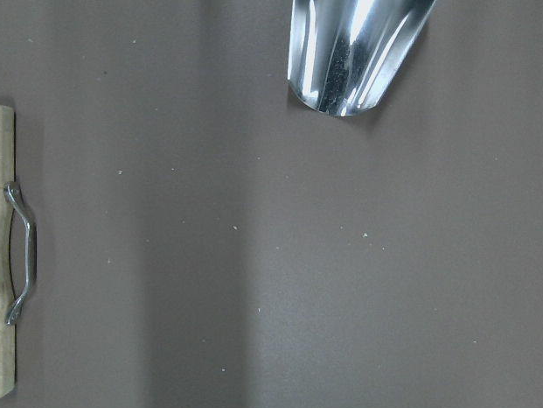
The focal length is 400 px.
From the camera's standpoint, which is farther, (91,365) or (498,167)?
(91,365)

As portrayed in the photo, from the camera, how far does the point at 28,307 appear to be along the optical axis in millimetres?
345

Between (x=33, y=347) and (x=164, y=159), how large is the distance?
0.658ft

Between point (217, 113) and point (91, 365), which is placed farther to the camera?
point (91, 365)

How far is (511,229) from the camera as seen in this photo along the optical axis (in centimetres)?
31.7

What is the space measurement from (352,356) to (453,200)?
150mm

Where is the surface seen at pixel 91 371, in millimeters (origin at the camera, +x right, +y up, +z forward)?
(-155, -144, 348)

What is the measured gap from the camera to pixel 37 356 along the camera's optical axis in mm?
350

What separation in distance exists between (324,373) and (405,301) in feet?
0.293

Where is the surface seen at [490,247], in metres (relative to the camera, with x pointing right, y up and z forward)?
(0.172, -0.034, 0.319)

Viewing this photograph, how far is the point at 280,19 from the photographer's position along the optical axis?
1.022ft

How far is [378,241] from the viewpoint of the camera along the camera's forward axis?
32.4 centimetres

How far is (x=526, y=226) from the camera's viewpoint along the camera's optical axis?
0.316m

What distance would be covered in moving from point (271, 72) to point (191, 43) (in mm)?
67

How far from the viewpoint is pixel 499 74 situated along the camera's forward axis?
30.6cm

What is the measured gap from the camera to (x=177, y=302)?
0.338 meters

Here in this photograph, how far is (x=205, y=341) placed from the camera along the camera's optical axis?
340 mm

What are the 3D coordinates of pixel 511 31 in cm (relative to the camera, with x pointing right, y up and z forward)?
(18.0, 13.0, 30.3)

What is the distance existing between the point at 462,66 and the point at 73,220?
1.091 ft

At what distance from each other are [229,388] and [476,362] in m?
0.205
